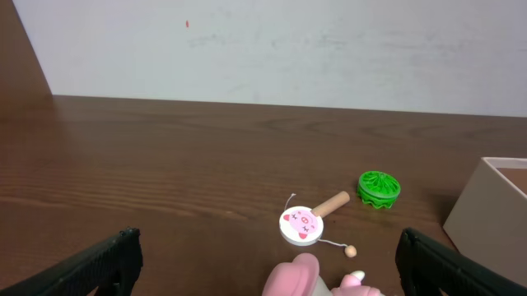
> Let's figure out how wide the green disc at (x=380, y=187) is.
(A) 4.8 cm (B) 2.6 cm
(A)
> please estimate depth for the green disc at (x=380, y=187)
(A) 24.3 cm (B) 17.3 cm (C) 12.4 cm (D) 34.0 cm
(D)
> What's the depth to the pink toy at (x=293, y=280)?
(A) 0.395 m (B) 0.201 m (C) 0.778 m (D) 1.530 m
(B)
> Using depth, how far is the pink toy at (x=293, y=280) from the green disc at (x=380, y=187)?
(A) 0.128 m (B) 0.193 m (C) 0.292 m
(B)
